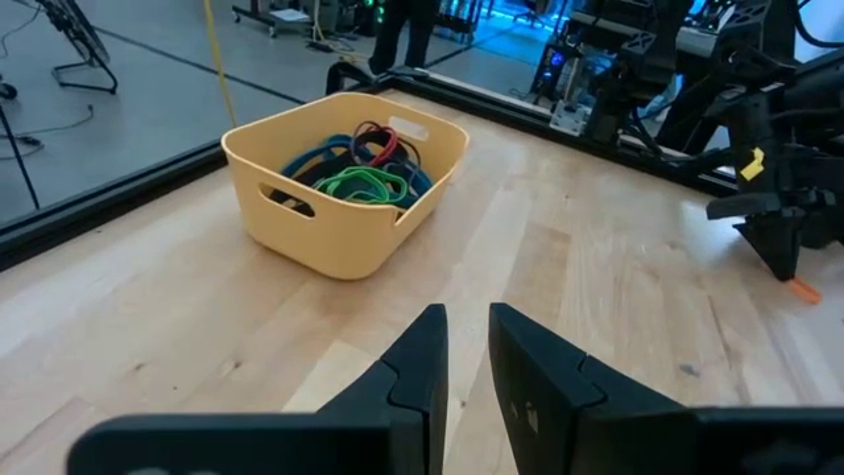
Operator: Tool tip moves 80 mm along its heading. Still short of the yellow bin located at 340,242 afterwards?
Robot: yes
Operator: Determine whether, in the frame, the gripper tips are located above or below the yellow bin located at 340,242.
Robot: below
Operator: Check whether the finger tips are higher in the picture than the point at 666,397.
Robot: yes
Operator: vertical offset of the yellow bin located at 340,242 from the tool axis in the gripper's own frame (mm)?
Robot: down: 43 mm
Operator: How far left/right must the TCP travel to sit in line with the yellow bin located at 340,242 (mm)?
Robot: left: 68 mm
